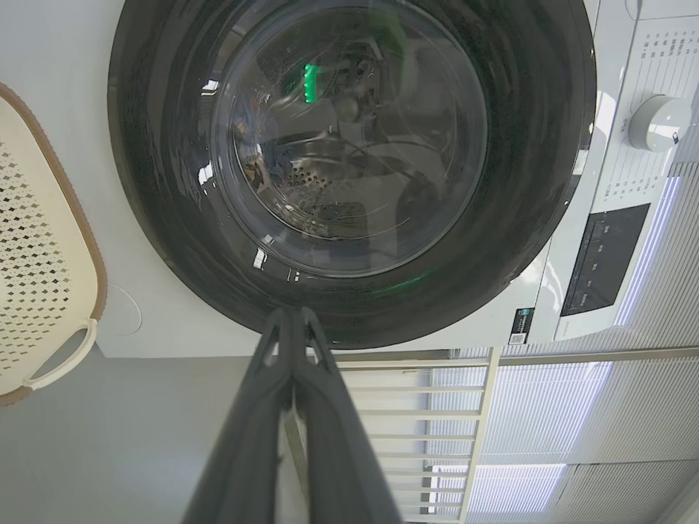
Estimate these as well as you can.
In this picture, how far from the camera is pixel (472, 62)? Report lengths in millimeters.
I'd estimate 336 millimeters.

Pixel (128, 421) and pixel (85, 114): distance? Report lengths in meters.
Estimated: 0.569 meters.

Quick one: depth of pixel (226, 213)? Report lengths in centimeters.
Depth: 39.9 centimeters.

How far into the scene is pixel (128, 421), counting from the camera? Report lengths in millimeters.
633 millimeters or so.

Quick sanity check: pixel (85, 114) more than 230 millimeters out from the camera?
yes

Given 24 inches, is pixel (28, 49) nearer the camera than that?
yes

